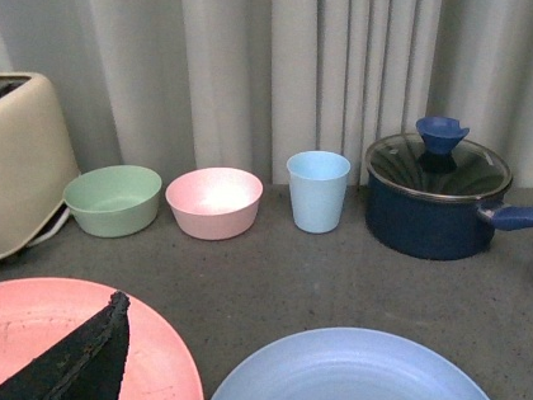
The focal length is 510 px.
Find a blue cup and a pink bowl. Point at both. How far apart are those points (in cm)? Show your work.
Blue cup: pixel (325, 194), depth ≈ 58.9 cm
Pink bowl: pixel (212, 201), depth ≈ 66.7 cm
Gap in the image plane ≈ 14.4 cm
Depth gap = 66.7 − 58.9 = 7.8 cm
Total distance = √(gap in the image plane² + depth gap²) = √(14.4² + 7.8²) = 16.4 cm
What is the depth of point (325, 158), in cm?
63.5
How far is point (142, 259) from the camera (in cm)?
57.2
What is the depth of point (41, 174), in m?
0.597
